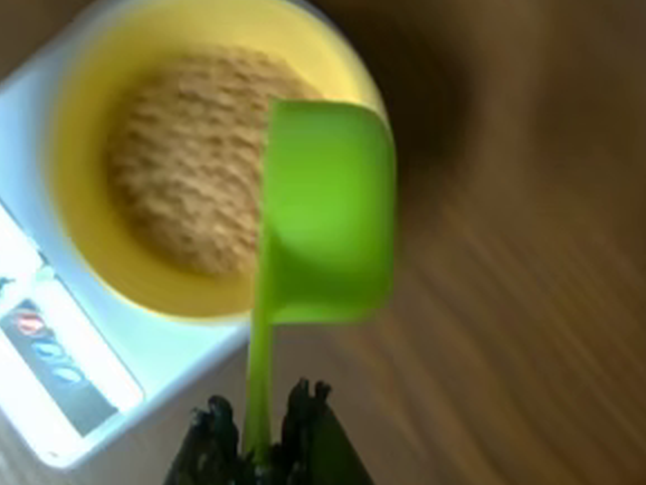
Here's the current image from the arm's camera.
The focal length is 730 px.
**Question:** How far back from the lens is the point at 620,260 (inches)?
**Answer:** Approx. 13.4 inches

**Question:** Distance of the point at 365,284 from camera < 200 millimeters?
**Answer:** Yep

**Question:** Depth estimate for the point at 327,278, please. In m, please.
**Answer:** Approx. 0.122 meters

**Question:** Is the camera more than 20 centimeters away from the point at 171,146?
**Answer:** Yep

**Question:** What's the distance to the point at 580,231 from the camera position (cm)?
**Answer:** Approx. 34.0 centimeters

